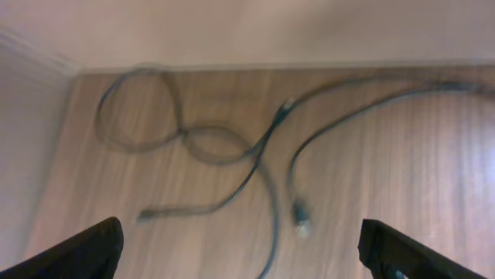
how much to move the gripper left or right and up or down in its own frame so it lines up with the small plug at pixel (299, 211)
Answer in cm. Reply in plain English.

Move the gripper 6.0 cm to the right and 11.8 cm down.

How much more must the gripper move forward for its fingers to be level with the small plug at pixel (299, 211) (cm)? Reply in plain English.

Roughly 14.8 cm ahead of the tips.

